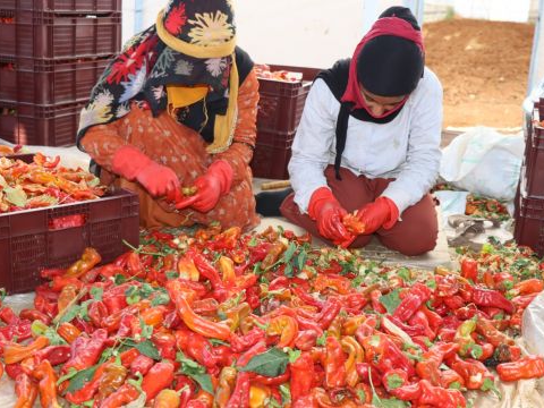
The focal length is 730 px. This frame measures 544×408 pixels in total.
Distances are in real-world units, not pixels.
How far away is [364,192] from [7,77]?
3.46 m

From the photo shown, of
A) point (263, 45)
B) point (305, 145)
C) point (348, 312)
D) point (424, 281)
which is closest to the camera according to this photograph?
point (348, 312)

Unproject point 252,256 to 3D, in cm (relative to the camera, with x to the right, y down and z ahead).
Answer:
(-10, 26, 364)

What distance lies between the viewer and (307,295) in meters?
3.18

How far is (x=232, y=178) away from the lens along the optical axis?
4.19 metres

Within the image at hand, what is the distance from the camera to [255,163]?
582 cm

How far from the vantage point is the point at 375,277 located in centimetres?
367

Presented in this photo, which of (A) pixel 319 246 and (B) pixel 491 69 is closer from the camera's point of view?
(A) pixel 319 246

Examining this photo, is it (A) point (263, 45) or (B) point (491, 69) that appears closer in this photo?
(A) point (263, 45)

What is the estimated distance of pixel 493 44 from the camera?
58.2 ft

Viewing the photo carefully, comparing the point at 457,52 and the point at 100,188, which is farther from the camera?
the point at 457,52

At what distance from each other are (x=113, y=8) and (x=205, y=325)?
467cm

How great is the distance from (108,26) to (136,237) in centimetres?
339

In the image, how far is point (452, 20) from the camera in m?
18.8

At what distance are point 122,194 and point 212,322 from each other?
1.25m

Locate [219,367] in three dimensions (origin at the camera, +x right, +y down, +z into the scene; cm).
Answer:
(-19, 58, 256)

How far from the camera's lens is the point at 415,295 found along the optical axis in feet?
10.1

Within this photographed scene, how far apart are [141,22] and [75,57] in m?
1.82

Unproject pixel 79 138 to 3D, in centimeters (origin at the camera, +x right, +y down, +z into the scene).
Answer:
(-107, -36, 403)

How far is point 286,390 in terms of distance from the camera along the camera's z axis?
2441 mm

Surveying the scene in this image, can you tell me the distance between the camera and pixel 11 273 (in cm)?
333

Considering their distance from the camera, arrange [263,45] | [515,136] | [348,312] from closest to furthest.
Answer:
[348,312] → [515,136] → [263,45]

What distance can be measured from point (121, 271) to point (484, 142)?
3286mm
